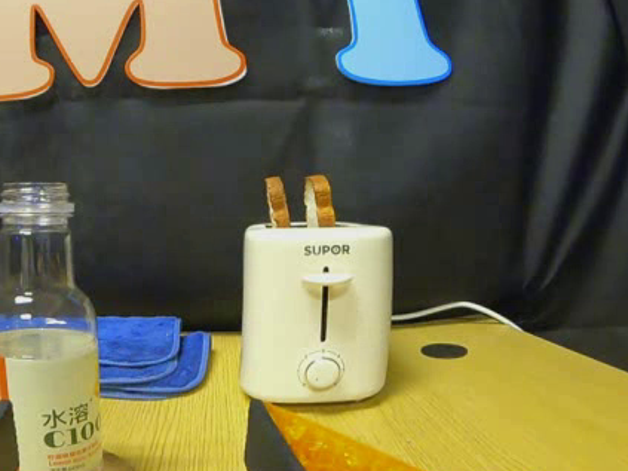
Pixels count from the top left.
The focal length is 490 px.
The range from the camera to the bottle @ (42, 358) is 18.7 centimetres.
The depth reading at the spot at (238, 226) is 59.1 centimetres.
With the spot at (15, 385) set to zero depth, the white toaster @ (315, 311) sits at 19.3 centimetres.
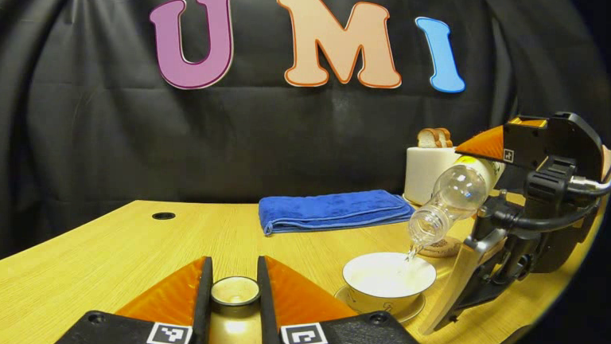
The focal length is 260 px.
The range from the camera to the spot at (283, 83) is 60.6 centimetres.
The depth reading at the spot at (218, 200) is 64.6 centimetres.
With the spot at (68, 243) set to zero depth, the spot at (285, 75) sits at 34.1 centimetres.
